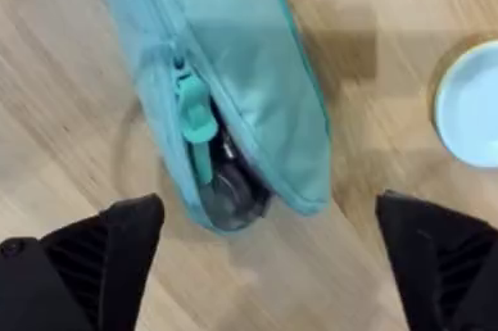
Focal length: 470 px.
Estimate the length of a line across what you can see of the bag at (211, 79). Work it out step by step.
True size ≈ 9.3 cm
Endpoints: (142, 103), (302, 48)
Size in pixels = √((302 − 142)² + (103 − 48)²) = 169 px
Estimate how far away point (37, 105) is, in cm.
29.8
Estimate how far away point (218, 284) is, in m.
0.341
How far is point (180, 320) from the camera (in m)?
0.348
